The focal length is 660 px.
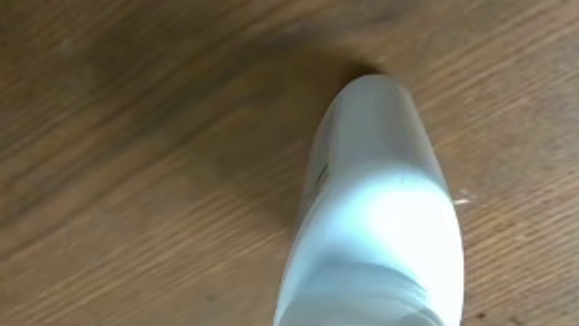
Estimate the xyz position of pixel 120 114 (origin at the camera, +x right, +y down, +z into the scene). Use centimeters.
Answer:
(-5.3, -1.5, 21.2)

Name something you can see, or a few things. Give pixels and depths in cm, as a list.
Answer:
- smooth white tapered bottle [371,239]: 10.6 cm

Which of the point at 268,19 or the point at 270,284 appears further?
the point at 270,284

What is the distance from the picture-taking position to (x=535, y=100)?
19.1 cm

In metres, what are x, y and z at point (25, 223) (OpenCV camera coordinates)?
(-0.089, 0.021, 0.229)

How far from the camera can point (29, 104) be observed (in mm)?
216

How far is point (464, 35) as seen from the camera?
0.19 m

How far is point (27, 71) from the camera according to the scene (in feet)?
0.70

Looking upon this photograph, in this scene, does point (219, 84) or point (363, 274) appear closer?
point (363, 274)

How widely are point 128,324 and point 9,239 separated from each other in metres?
0.05

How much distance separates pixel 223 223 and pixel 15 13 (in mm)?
92

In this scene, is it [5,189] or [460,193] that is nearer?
[460,193]

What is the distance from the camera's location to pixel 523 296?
20.9 cm

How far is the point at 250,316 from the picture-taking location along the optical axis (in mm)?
226

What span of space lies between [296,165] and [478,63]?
6.3 centimetres

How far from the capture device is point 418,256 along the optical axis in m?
0.11

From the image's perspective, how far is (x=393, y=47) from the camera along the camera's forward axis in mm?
193

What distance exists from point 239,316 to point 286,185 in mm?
51
